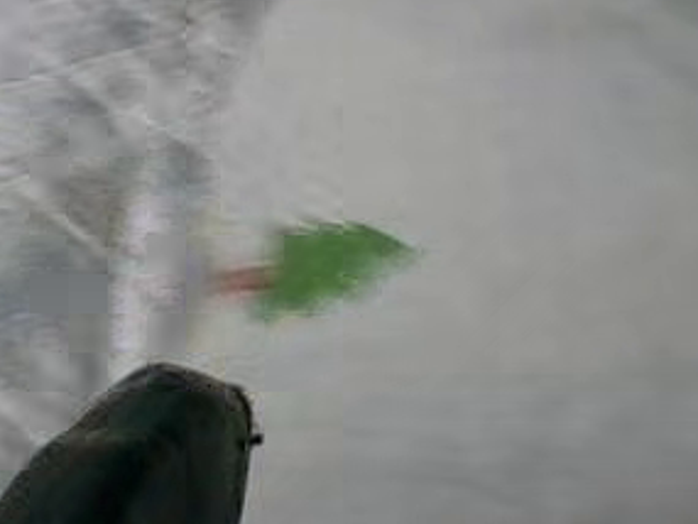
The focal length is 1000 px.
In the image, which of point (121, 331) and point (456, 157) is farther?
point (121, 331)

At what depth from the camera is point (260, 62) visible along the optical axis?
411mm

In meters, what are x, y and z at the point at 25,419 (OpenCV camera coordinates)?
(-0.130, 0.066, 0.427)

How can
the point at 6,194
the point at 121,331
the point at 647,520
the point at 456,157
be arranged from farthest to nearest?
the point at 6,194 > the point at 121,331 > the point at 456,157 > the point at 647,520

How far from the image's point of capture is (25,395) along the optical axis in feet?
1.436

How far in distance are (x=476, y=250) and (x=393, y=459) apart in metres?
0.063

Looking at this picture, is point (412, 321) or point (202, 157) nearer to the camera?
point (412, 321)

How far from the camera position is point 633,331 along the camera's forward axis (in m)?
0.246

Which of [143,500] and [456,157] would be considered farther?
[456,157]

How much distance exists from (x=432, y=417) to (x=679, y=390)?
62mm

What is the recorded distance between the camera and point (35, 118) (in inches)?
24.60

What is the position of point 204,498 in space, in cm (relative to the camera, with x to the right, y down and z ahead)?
(-1.3, 2.1, 9.2)

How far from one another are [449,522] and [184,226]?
330 mm

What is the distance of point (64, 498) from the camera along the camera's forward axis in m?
0.072

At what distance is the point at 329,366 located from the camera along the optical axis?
266 millimetres

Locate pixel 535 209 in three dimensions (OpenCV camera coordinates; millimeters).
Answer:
(52, -15, 278)

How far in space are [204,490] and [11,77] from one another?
2.034ft

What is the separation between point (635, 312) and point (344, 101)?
0.468 feet

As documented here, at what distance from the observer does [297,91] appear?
14.68 inches

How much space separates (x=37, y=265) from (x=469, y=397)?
1.042ft

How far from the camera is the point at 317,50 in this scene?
1.268 feet

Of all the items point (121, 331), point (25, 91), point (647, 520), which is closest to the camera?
point (647, 520)

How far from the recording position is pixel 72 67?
0.679m
